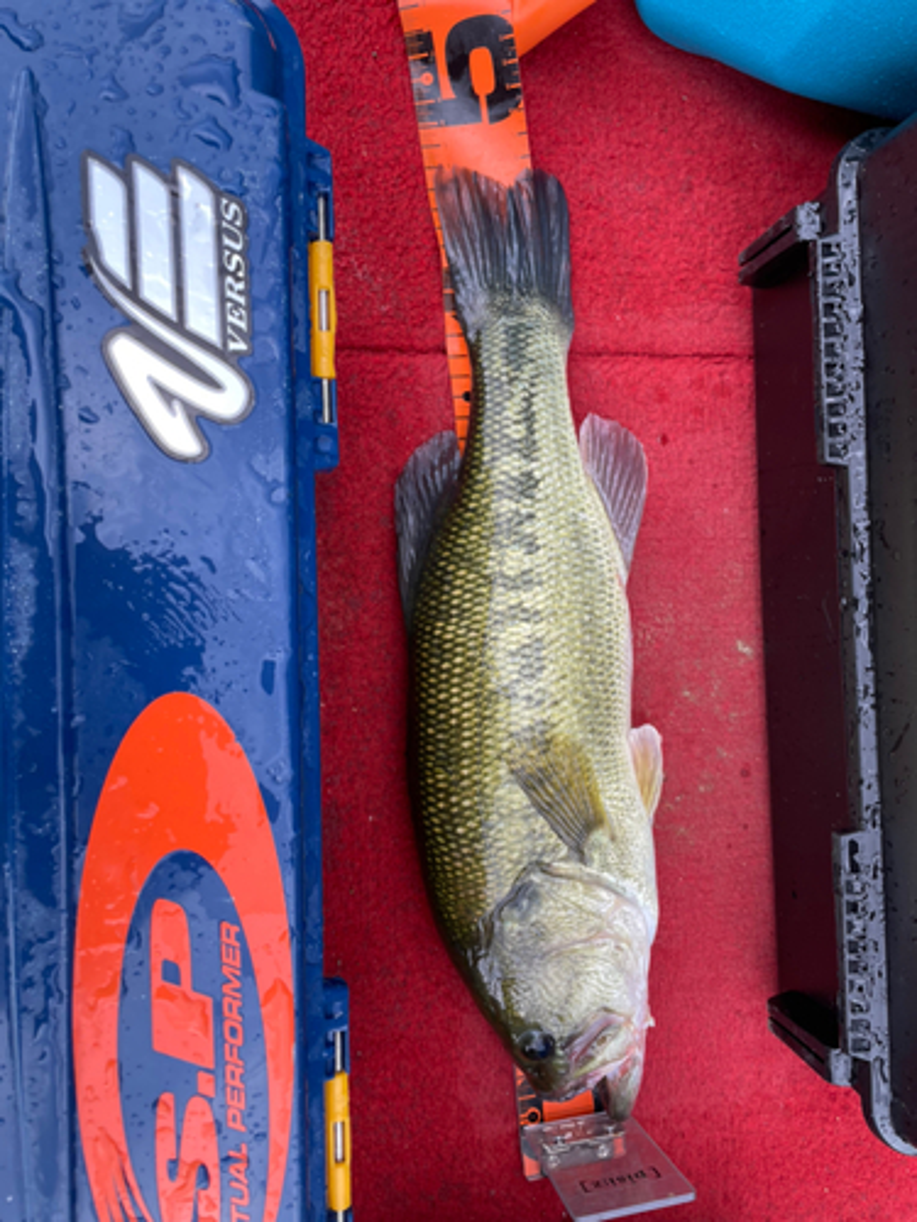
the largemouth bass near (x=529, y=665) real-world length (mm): 400
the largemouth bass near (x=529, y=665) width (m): 0.094
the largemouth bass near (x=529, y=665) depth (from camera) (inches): 17.0
